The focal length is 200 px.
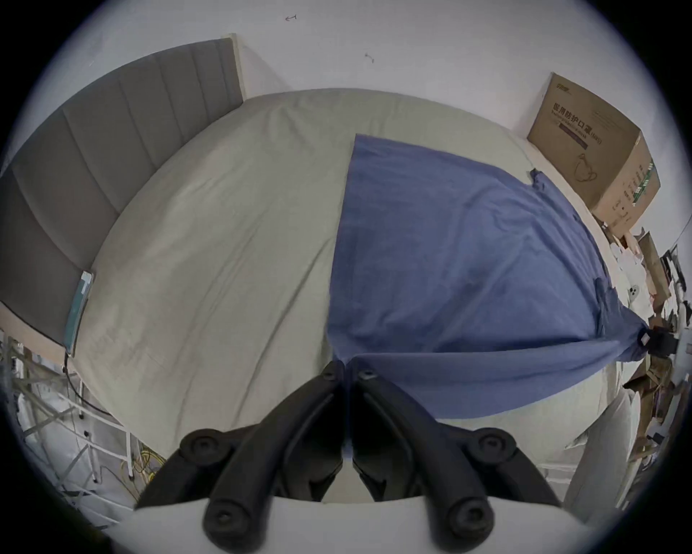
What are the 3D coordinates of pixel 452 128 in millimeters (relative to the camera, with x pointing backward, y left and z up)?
(-435, -303, 428)

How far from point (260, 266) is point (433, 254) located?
0.183m

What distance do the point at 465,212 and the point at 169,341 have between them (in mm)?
394

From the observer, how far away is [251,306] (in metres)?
0.177

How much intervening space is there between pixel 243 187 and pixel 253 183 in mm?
17

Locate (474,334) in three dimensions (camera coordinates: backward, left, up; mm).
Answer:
(-167, -122, -54)

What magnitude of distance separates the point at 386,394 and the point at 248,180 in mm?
325

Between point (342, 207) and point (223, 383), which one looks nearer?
point (223, 383)

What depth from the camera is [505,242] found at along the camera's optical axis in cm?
22.6

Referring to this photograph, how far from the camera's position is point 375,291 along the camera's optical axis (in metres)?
0.186

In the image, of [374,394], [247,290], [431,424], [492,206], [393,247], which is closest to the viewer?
[431,424]

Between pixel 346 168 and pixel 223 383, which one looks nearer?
pixel 223 383

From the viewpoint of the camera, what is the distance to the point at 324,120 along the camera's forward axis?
0.398m

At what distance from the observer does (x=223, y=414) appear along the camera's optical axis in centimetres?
12.8

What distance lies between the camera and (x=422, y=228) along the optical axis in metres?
0.227

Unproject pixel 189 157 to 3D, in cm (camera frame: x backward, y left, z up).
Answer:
(-34.5, 38.4, 29.5)

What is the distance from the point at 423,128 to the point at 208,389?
24.64 inches

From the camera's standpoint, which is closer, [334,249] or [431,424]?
[431,424]

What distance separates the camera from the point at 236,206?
0.244 meters

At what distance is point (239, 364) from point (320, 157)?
0.317 metres

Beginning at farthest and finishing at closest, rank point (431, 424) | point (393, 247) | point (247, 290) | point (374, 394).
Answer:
1. point (393, 247)
2. point (247, 290)
3. point (374, 394)
4. point (431, 424)

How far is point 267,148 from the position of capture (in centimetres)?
32.4

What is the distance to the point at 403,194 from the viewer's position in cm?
25.7
